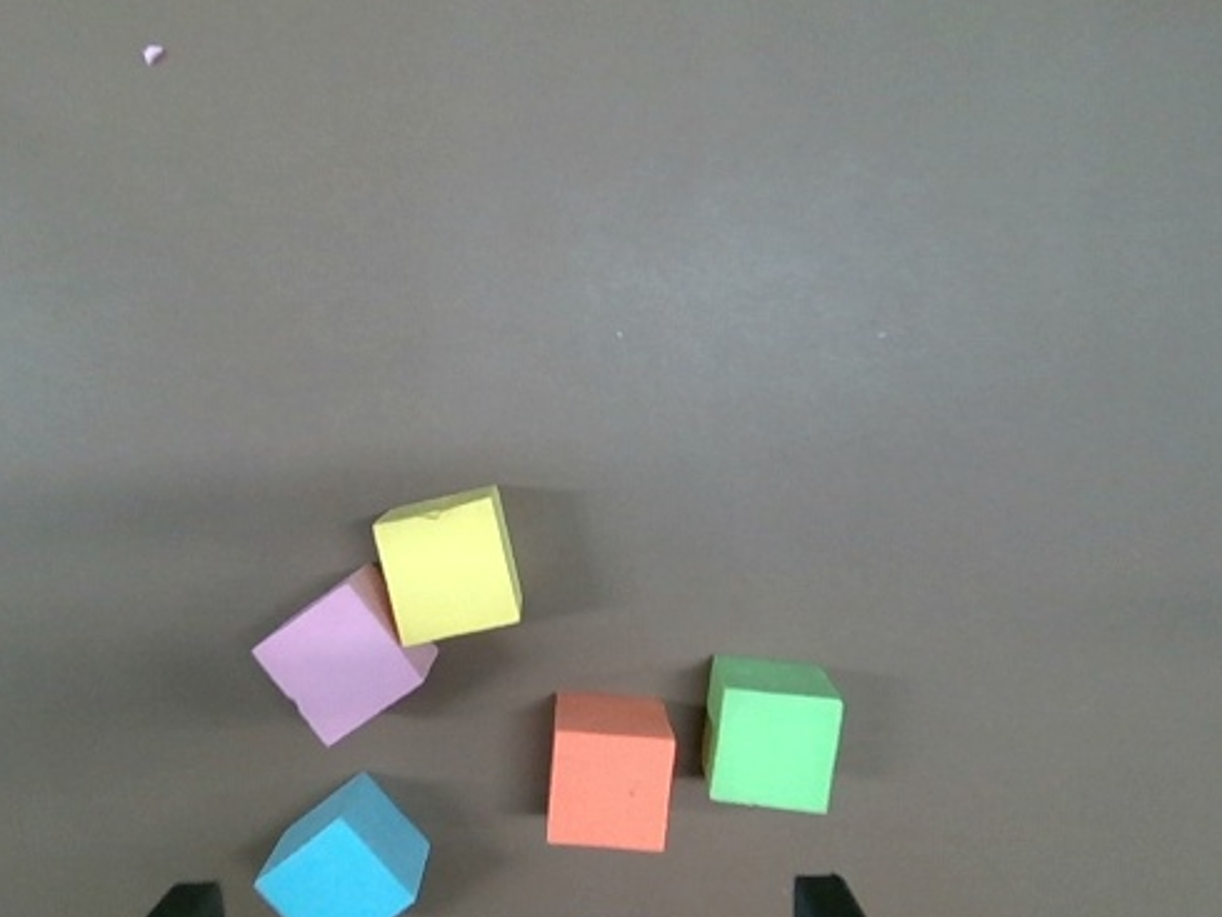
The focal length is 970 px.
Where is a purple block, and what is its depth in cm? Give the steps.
Location: (338, 660)
Edge pixels: (290, 698), (394, 624)
Apparent size = √((394 - 290)² + (698 - 624)²) = 128 px
True size ≈ 6.4 cm
Depth = focal length · true size / apparent size = 970 · 6.4 / 128 = 48.5 cm
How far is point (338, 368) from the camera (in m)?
0.504
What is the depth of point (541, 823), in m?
0.548
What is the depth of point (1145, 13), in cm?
47.7
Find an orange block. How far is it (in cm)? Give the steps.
Location: (611, 740)
Edge pixels: (607, 845), (618, 696)
Apparent size = √((618 - 607)² + (845 - 696)²) = 149 px
True size ≈ 7.8 cm
Depth = focal length · true size / apparent size = 970 · 7.8 / 149 = 50.8 cm
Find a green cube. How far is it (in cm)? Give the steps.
Location: (773, 735)
Edge pixels: (764, 805), (779, 661)
Apparent size = √((779 - 764)² + (805 - 661)²) = 145 px
True size ≈ 7.6 cm
Depth = focal length · true size / apparent size = 970 · 7.6 / 145 = 50.8 cm
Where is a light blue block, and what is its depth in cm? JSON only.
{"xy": [346, 870], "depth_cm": 48.4}
